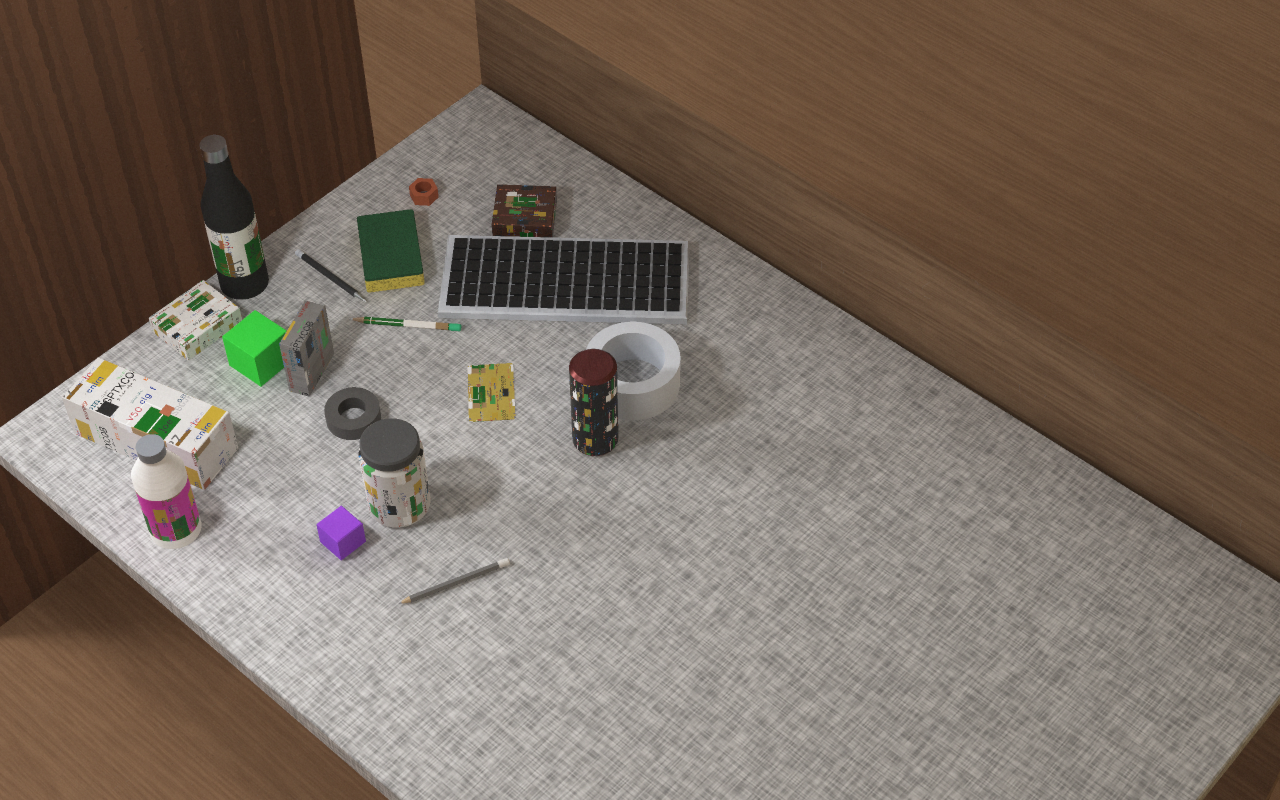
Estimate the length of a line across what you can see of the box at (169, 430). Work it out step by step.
Actual size ≈ 19.5 cm
Endpoints: (71, 388), (230, 457)
Apparent size = √((230 - 71)² + (457 - 388)²) = 173 px
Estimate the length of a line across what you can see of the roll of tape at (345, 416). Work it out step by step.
Actual size ≈ 6.7 cm
Endpoints: (330, 431), (371, 393)
Apparent size = √((371 - 330)² + (431 - 393)²) = 56 px
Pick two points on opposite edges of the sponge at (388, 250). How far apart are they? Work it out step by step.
Actual size ≈ 7.1 cm
Endpoints: (361, 254), (418, 246)
Apparent size = √((418 - 361)² + (254 - 246)²) = 58 px
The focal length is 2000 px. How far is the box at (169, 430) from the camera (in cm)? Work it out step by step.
Distance = focal length · actual size / apparent size = 2000 · 19.5 / 173 = 225.4 cm
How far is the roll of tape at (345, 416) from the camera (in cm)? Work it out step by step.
Distance = focal length · actual size / apparent size = 2000 · 6.7 / 56 = 239.3 cm
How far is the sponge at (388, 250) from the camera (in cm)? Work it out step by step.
Distance = focal length · actual size / apparent size = 2000 · 7.1 / 58 = 244.8 cm
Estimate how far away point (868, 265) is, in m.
2.36
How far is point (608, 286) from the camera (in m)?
2.44
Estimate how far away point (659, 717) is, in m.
2.07
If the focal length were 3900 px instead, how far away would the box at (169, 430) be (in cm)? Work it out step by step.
Distance = focal length · actual size / apparent size = 3900 · 19.5 / 173 = 439.6 cm
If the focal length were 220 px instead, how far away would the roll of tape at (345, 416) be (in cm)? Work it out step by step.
Distance = focal length · actual size / apparent size = 220 · 6.7 / 56 = 26.3 cm
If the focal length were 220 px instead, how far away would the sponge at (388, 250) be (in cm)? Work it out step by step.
Distance = focal length · actual size / apparent size = 220 · 7.1 / 58 = 26.9 cm
